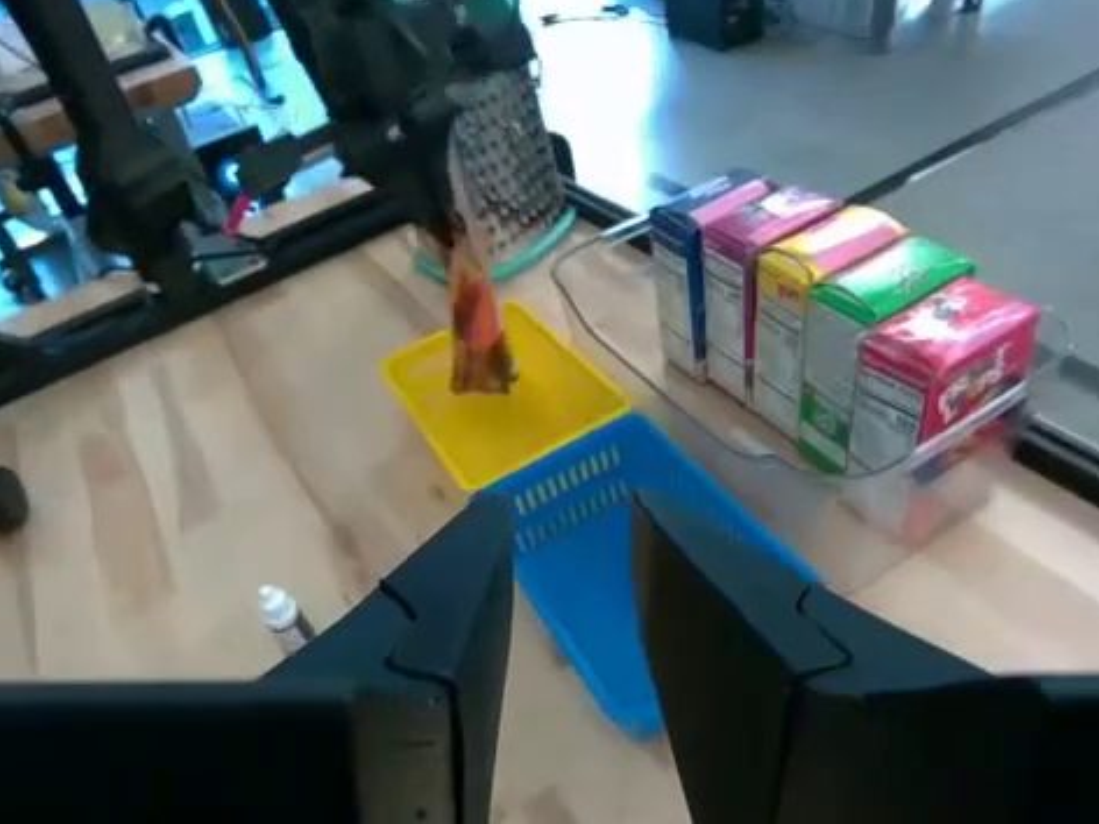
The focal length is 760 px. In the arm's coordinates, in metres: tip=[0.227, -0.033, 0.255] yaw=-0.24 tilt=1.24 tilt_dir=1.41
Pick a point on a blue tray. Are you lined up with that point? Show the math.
Blue tray: pixel (569, 489)
Going straight down, the gripper lands: below the image
Offset right in the image ≈ -0.035 m
Offset up in the image ≈ 0.231 m
Image right, in the arm's axes = (cos(yaw), sin(yaw)) = (cos(-0.24), sin(-0.24)) = (0.971, -0.238)
Image up, in the arm's axes = (-sin(yaw), cos(yaw)) = (0.238, 0.971)
Move = offset right × image right + offset up × image up = -0.035 × (0.971, -0.238) + 0.231 × (0.238, 0.971) = (0.021, 0.233) m
New position = tip + move = (0.227, -0.033) + (0.021, 0.233) = (0.248, 0.200) m
Length of the move = √(0.021² + 0.233²) = 0.234 m
Lined up (within 0.02 m)? 0.234 ≥ 0.02, so no
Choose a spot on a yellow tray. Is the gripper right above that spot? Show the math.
Yellow tray: pixel (490, 431)
Going straight down, the gripper lands: below the image
Offset right in the image ≈ -0.090 m
Offset up in the image ≈ 0.323 m
Image right, in the arm's axes = (cos(yaw), sin(yaw)) = (cos(-0.24), sin(-0.24)) = (0.971, -0.238)
Image up, in the arm's axes = (-sin(yaw), cos(yaw)) = (0.238, 0.971)
Move = offset right × image right + offset up × image up = -0.090 × (0.971, -0.238) + 0.323 × (0.238, 0.971) = (-0.011, 0.335) m
New position = tip + move = (0.227, -0.033) + (-0.011, 0.335) = (0.216, 0.302) m
Length of the move = √((-0.011)² + 0.335²) = 0.335 m
Lined up (within 0.02 m)? 0.335 ≥ 0.02, so no
